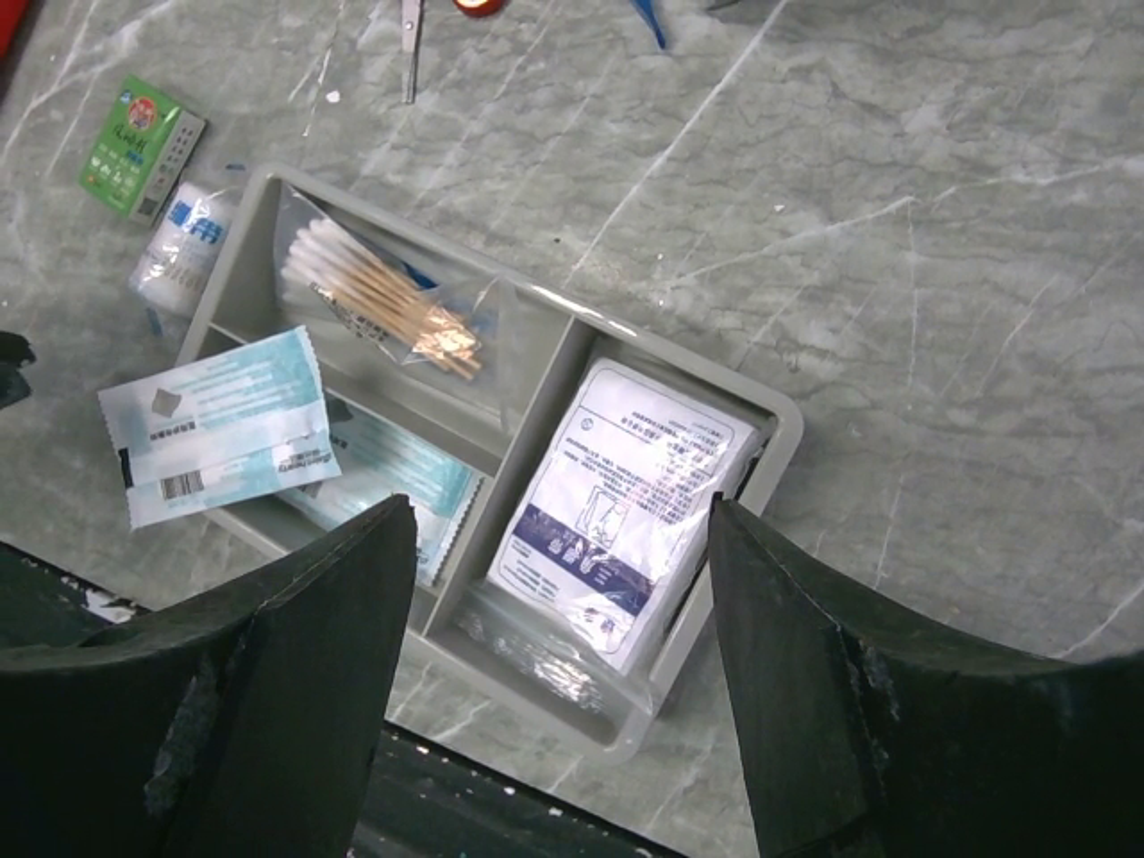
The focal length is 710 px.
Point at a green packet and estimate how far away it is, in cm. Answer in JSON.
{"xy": [149, 134], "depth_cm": 31.6}
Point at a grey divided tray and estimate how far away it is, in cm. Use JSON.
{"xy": [558, 335], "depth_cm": 26.0}
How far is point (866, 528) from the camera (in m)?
0.26
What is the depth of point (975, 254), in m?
0.25
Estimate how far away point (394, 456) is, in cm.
29.8
